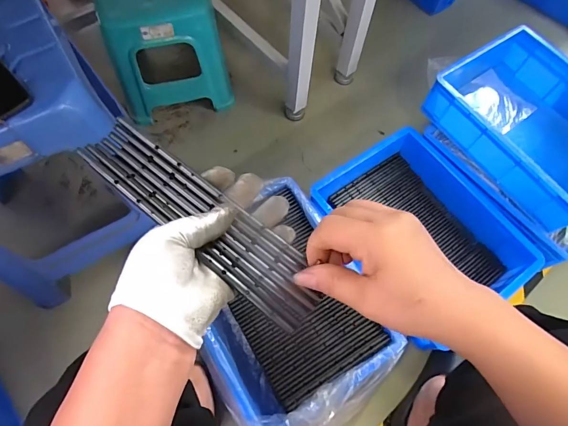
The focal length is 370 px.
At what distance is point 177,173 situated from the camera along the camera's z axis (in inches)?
12.08

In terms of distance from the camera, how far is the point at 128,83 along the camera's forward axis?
2.810ft

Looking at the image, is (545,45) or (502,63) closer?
(545,45)

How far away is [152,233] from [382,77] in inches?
35.38

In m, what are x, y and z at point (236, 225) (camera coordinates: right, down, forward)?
(-0.039, 0.010, 0.301)

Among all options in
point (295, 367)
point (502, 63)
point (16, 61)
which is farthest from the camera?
point (502, 63)

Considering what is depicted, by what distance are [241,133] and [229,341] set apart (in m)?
0.54

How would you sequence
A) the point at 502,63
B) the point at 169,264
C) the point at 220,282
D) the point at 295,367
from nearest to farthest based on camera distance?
the point at 169,264, the point at 220,282, the point at 295,367, the point at 502,63

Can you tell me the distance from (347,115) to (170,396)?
0.96 m

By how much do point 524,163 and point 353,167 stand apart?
34.1cm

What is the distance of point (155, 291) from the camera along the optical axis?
0.794 ft

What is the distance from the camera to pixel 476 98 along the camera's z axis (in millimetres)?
903

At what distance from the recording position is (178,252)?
253mm

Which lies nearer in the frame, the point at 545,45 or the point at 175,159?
the point at 175,159

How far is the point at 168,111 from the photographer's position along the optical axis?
0.99 m

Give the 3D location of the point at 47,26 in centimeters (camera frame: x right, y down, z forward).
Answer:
(-33.3, -26.3, 51.6)

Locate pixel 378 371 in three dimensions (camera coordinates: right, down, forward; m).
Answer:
(0.167, 0.279, 0.644)

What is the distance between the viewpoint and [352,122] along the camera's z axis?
1.07 metres

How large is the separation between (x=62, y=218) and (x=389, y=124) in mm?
845

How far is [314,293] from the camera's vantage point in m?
0.29

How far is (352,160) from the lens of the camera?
2.745ft

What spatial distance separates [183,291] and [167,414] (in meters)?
0.08

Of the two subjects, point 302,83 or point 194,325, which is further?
point 302,83
